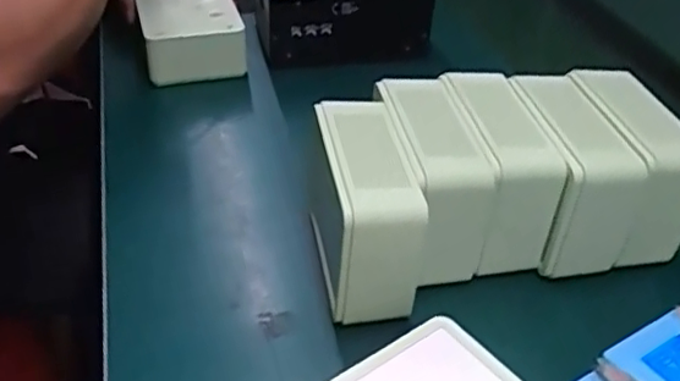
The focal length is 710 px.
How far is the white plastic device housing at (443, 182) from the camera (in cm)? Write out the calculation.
Endpoints: (421, 79), (468, 280)
Actual size ~ 15.4 cm
Size in pixels = sqrt((468 - 421)**2 + (280 - 79)**2) = 206 px
Distance from the camera = focal length * actual size / size in pixels = 710 * 15.4 / 206 = 53.1 cm
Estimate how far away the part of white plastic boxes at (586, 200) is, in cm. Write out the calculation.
Endpoints: (566, 76), (597, 272)
Actual size ~ 15.3 cm
Size in pixels = sqrt((597 - 566)**2 + (272 - 76)**2) = 198 px
Distance from the camera = focal length * actual size / size in pixels = 710 * 15.3 / 198 = 54.9 cm
